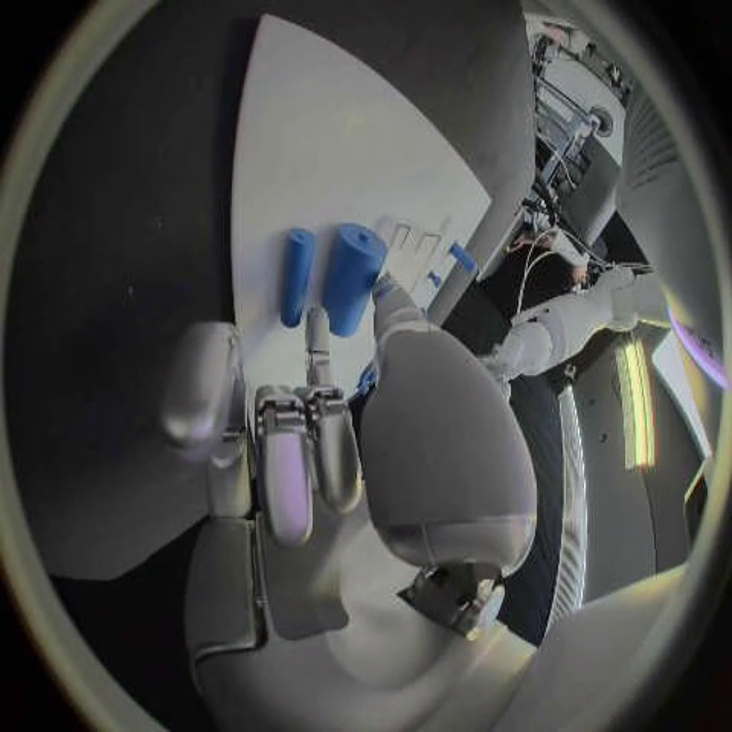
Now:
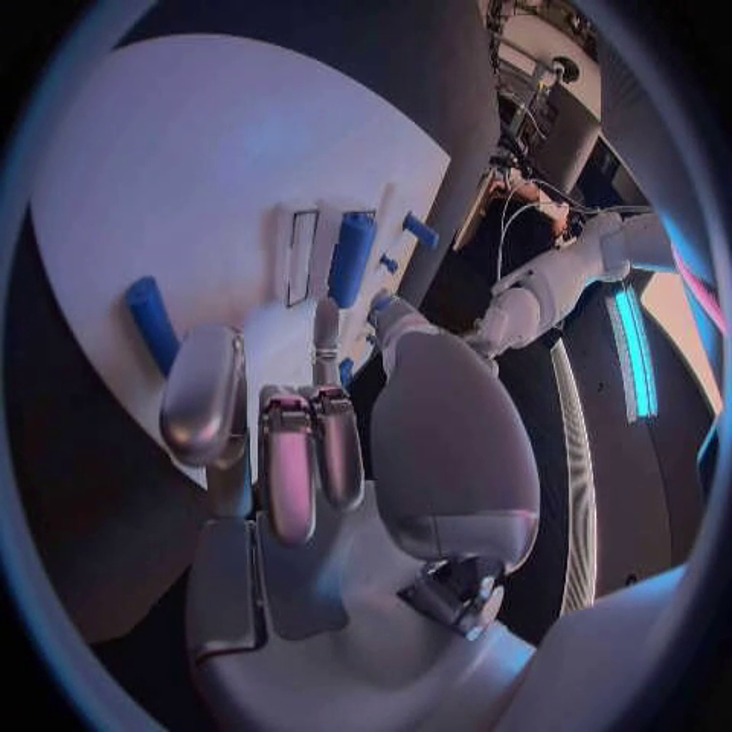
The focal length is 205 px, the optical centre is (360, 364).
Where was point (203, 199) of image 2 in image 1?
[349, 190]
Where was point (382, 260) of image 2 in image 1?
[429, 275]
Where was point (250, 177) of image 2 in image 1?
[377, 188]
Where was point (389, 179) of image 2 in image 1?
[448, 212]
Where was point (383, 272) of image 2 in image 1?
[430, 286]
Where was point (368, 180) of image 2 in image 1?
[436, 211]
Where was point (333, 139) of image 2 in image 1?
[424, 177]
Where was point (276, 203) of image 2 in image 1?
[384, 212]
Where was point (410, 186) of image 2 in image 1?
[460, 220]
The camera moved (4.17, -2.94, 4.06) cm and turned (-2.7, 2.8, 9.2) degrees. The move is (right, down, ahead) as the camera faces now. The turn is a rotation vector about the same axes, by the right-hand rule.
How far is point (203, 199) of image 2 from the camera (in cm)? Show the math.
Match in image 1: (349, 190)
Lens distortion: too large to triangulate
Depth by eye ≈ 6.1 cm
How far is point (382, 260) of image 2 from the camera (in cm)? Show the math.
Match in image 1: (429, 275)
Lens distortion: too large to triangulate
Depth by eye ≈ 22.7 cm
